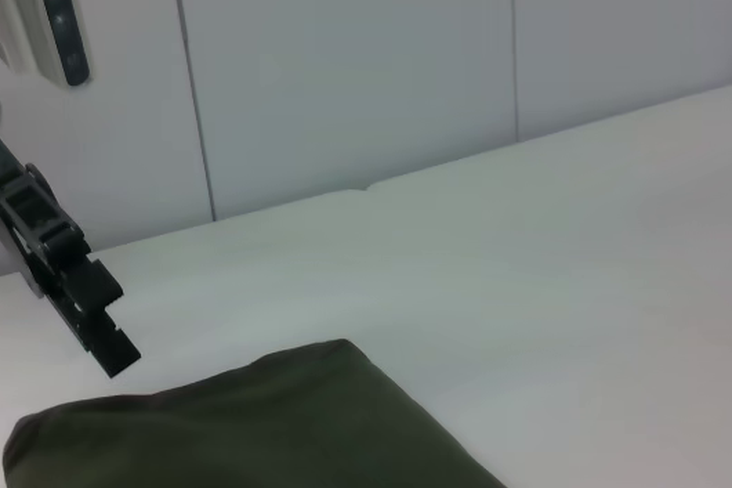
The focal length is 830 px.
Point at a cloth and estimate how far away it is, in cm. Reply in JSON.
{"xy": [301, 444], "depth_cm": 44.7}
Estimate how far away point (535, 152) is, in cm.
94.6
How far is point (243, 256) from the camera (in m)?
0.749
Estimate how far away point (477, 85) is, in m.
0.974
